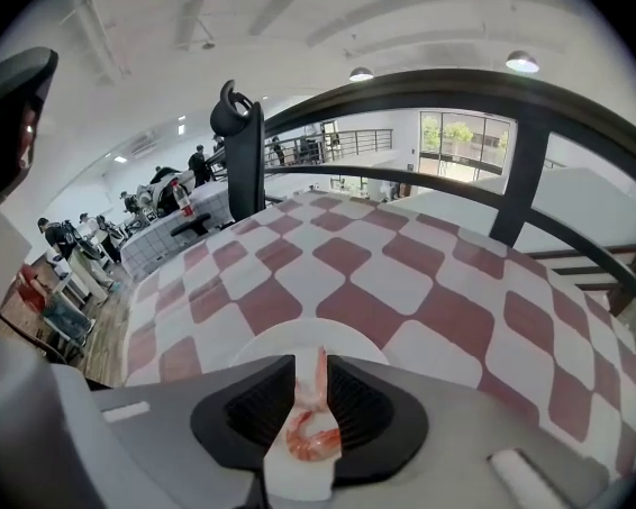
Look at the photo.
(1) How far away from the viewer does the white plate at pixel 290,342 sit? Roughly is fine. Reply in plain English.
Solution: The white plate at pixel 290,342 sits about 15 cm away.
(2) Which is at less depth: the red-and-white checked cloth at pixel 401,282 or the spot at pixel 285,329? Reply in plain English.
Solution: I'd say the spot at pixel 285,329.
(3) Checking: how far is the spot at pixel 469,248 from my camera right now? Roughly is fine. Reply in plain English.
Solution: Estimated at 22 cm.
(4) Of the spot at pixel 312,381 and the spot at pixel 167,328, which has the smaller depth? Reply in plain English.
Solution: Looks like the spot at pixel 312,381.
(5) Of the two, the spot at pixel 157,200 and the spot at pixel 290,244, which one is farther back? Reply in plain English.
Solution: That's the spot at pixel 157,200.
(6) Estimate the camera's range to the spot at pixel 202,356. Roughly is fine. Reply in plain English.
Solution: 15 cm from the camera.
